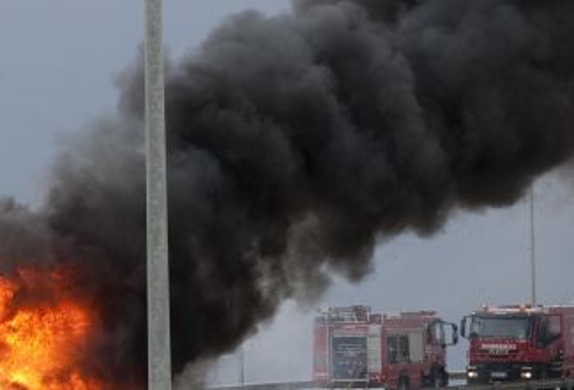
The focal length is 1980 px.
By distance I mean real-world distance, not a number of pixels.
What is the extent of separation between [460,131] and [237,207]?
7492mm

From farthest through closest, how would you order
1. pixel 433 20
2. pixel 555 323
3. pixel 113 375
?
pixel 555 323, pixel 433 20, pixel 113 375

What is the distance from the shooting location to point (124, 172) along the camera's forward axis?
45.7 metres

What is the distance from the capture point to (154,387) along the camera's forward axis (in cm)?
1395

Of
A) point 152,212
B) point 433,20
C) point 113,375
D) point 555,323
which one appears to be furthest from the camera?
point 555,323

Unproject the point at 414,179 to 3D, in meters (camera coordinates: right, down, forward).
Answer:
(3.19, -0.40, 49.56)

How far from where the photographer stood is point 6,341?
41.8 m

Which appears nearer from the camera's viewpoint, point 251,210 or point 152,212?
point 152,212

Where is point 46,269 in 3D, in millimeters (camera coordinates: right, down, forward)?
(-5240, 1618, 43250)

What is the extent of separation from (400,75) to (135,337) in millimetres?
10198

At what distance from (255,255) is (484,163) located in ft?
24.3

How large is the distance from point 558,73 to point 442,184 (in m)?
6.14

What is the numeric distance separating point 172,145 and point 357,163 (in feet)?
16.0

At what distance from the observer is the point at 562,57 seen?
54.3 metres

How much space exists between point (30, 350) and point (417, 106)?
12751 mm

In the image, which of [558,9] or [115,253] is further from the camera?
[558,9]

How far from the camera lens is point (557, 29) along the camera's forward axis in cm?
5415

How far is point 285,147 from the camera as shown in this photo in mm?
47371

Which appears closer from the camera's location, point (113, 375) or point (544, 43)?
point (113, 375)

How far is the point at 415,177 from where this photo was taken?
4950 cm

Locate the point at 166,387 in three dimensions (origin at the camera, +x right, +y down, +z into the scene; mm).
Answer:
(-853, 1368, 14081)

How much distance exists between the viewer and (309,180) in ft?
160

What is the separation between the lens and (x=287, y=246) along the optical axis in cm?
4907
